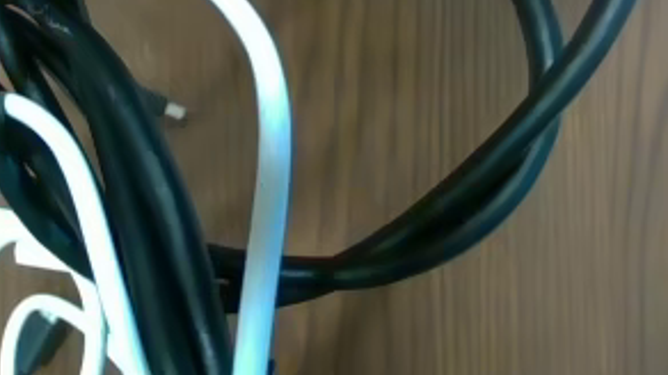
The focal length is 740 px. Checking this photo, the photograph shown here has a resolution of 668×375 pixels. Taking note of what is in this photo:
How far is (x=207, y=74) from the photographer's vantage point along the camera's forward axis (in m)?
0.292

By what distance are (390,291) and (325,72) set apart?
3.92 inches

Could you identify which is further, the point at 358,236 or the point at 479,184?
the point at 358,236

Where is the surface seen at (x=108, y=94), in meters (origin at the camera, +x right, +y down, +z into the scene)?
(-0.027, -0.011, 0.084)

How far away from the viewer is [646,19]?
16.64 inches

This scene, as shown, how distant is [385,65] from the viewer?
0.337 meters

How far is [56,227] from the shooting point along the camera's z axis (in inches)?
3.40

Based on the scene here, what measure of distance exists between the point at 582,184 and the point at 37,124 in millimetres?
350

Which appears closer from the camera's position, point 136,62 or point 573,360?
point 136,62

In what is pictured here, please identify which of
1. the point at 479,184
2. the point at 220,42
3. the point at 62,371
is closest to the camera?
the point at 479,184

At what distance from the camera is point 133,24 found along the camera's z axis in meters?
0.276

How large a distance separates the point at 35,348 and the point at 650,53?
1.123 feet

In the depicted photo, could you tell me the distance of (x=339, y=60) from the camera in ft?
1.065

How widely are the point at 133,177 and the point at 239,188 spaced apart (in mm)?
219

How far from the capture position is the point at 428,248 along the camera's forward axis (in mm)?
102

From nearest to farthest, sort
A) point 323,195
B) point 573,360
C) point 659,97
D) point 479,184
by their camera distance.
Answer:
1. point 479,184
2. point 323,195
3. point 573,360
4. point 659,97

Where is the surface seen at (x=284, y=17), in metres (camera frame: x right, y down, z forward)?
(-0.022, -0.071, 0.311)

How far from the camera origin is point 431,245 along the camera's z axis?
102mm

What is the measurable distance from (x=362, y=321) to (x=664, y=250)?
7.36 inches

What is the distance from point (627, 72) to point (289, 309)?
224 mm

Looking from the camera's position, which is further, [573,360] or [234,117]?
[573,360]

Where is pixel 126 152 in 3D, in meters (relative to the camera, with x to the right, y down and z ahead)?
(-0.023, -0.004, 0.082)

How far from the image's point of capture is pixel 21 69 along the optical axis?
0.086 metres
